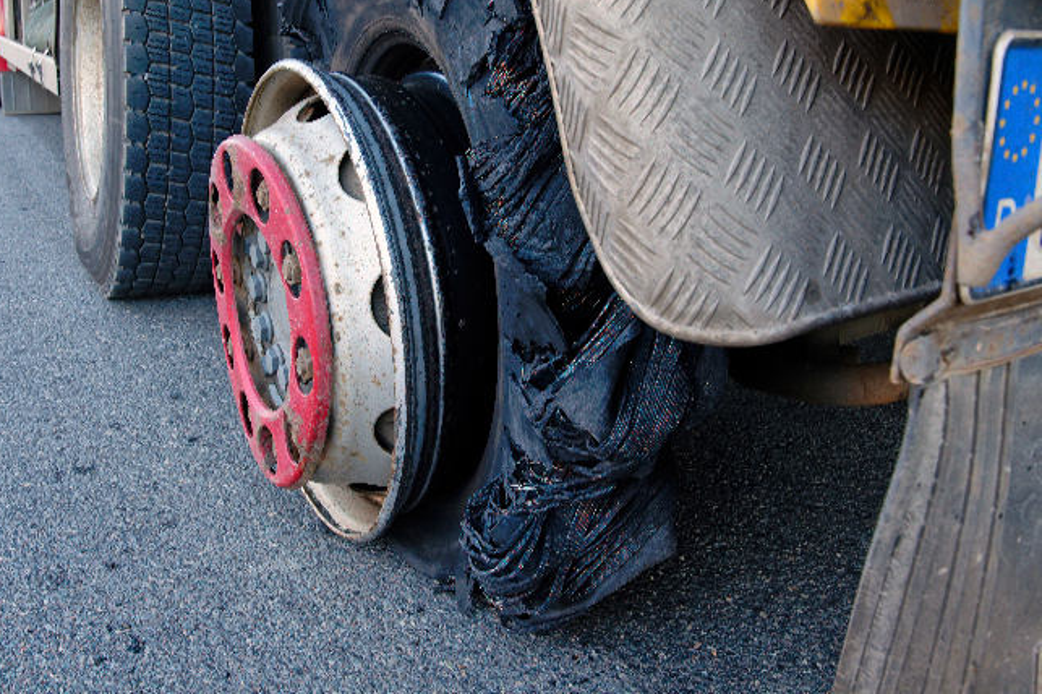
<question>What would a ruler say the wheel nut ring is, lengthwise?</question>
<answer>around 0.48 m</answer>
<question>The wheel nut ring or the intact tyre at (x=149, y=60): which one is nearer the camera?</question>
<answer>the wheel nut ring</answer>
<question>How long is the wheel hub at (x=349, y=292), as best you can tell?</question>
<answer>around 0.61 m</answer>
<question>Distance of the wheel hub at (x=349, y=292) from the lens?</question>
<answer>around 1.57 m</answer>
